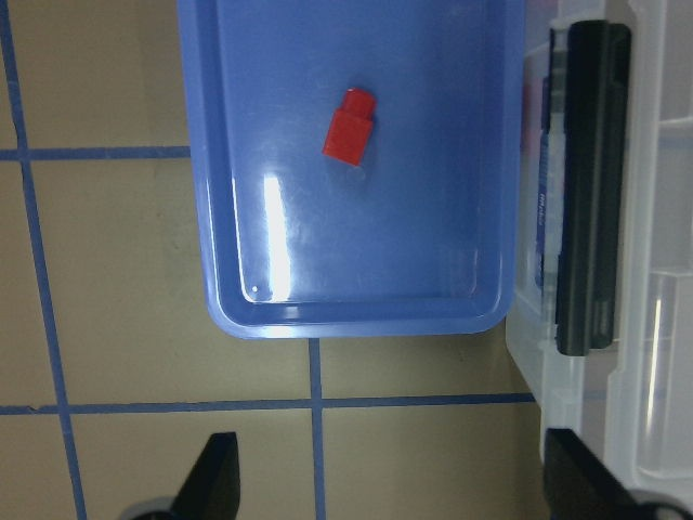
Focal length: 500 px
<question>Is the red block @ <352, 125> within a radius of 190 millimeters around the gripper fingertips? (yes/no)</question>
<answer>no</answer>
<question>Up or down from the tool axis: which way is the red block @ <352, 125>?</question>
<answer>up</answer>
